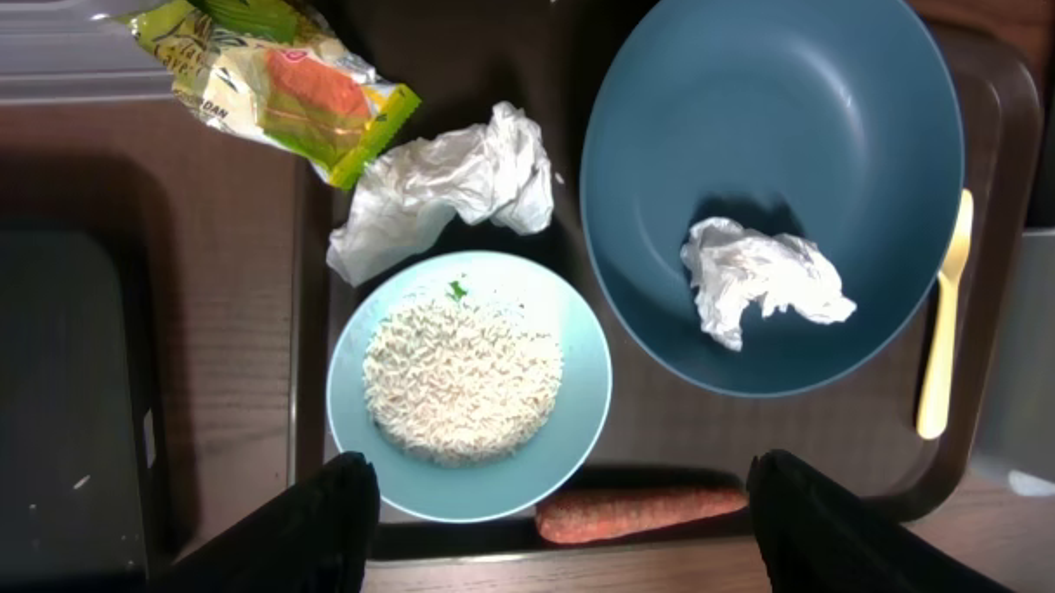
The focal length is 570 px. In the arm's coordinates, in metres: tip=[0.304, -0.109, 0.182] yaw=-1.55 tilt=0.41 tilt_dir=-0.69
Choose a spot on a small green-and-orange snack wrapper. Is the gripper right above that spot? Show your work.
Small green-and-orange snack wrapper: at (271, 80)
Going straight down, the gripper lands at: (453, 298)
Gap right in the picture: about -0.067 m
Gap up in the picture: about 0.089 m
Picture right, in the arm's axes = (cos(yaw), sin(yaw)) = (cos(-1.55), sin(-1.55)) = (0.021, -1.000)
Picture up, in the arm's axes = (-sin(yaw), cos(yaw)) = (1.000, 0.021)
Move = gap right * picture right + gap up * picture up = -0.067 * (0.021, -1.000) + 0.089 * (1.000, 0.021) = (0.088, 0.069) m
Target = tip + move = (0.304, -0.109) + (0.088, 0.069) = (0.392, -0.040) m
Length of the move = sqrt(0.088^2 + 0.069^2) = 0.112 m
Lined up (within 0.02 m)? 0.112 >= 0.02, so no
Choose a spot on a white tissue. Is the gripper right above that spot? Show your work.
White tissue: at (750, 266)
Going straight down, the gripper lands at: (453, 298)
Gap right in the picture: about 0.140 m
Gap up in the picture: about 0.015 m
Picture right, in the arm's axes = (cos(yaw), sin(yaw)) = (cos(-1.55), sin(-1.55)) = (0.021, -1.000)
Picture up, in the arm's axes = (-sin(yaw), cos(yaw)) = (1.000, 0.021)
Move = gap right * picture right + gap up * picture up = 0.140 * (0.021, -1.000) + 0.015 * (1.000, 0.021) = (0.018, -0.140) m
Target = tip + move = (0.304, -0.109) + (0.018, -0.140) = (0.322, -0.249) m
Length of the move = sqrt(0.018^2 + (-0.140)^2) = 0.141 m
Lined up (within 0.02 m)? 0.141 >= 0.02, so no
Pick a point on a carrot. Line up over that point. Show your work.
Carrot: at (580, 515)
Going straight down, the gripper lands at: (453, 298)
Gap right in the picture: about 0.059 m
Gap up in the picture: about -0.112 m
Picture right, in the arm's axes = (cos(yaw), sin(yaw)) = (cos(-1.55), sin(-1.55)) = (0.021, -1.000)
Picture up, in the arm's axes = (-sin(yaw), cos(yaw)) = (1.000, 0.021)
Move = gap right * picture right + gap up * picture up = 0.059 * (0.021, -1.000) + (-0.112) * (1.000, 0.021) = (-0.111, -0.061) m
Target = tip + move = (0.304, -0.109) + (-0.111, -0.061) = (0.193, -0.170) m
Length of the move = sqrt((-0.111)^2 + (-0.061)^2) = 0.127 m
Already lined up (within 0.02 m)? 0.127 >= 0.02, so no
